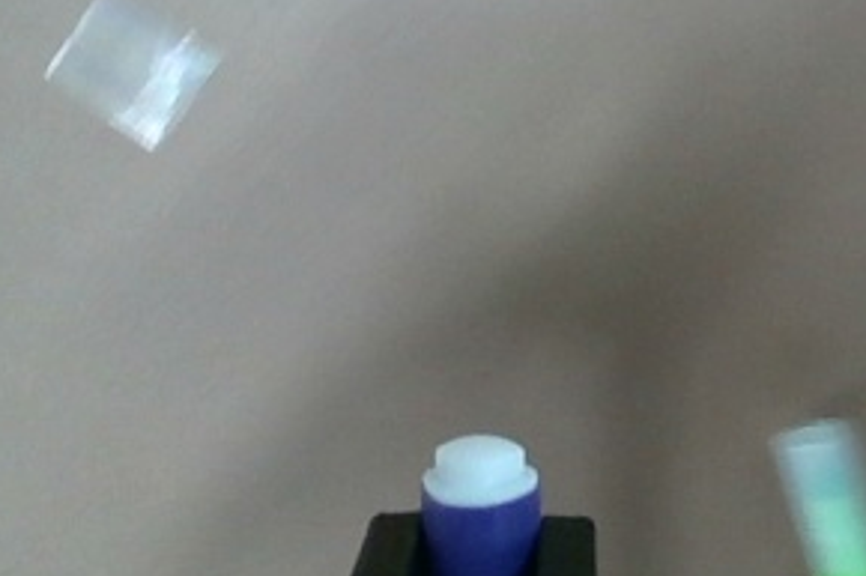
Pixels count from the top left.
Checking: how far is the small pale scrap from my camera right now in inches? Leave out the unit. 9.3
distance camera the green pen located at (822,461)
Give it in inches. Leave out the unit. 10.1
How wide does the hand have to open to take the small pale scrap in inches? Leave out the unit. 1.1
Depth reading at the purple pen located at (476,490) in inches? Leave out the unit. 5.9
